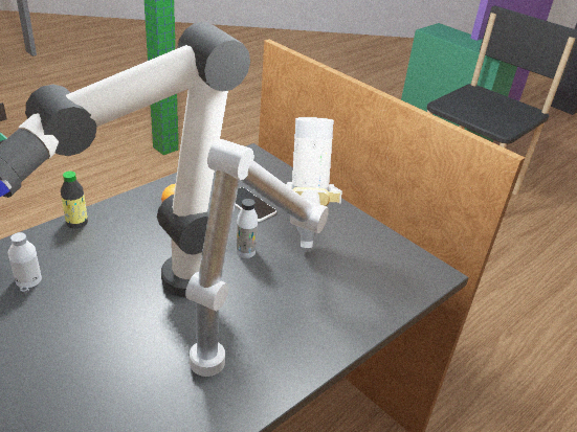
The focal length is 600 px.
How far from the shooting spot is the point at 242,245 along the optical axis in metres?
1.455

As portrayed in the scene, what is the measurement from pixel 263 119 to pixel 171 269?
2.333 ft

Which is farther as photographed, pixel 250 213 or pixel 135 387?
pixel 250 213

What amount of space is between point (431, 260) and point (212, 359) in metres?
0.643

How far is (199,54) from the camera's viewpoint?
1.067 meters

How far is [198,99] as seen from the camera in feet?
3.689

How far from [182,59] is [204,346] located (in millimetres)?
535

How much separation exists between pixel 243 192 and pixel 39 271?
0.586 metres

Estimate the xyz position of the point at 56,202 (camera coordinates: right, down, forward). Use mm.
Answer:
(-1076, -63, 2772)

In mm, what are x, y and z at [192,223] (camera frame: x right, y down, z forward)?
(-198, 15, 1235)

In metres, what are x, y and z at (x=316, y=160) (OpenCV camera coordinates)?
(0.065, -0.128, 1.400)

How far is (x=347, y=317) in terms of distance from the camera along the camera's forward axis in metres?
1.342

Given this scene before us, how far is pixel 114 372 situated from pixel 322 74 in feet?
3.099

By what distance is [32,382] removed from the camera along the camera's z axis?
1.133 m

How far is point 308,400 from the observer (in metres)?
1.172

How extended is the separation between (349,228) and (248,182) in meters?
0.632

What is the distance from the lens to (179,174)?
1.216 metres

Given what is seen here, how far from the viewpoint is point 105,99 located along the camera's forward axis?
3.507 ft

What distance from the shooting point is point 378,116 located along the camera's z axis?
1555 millimetres
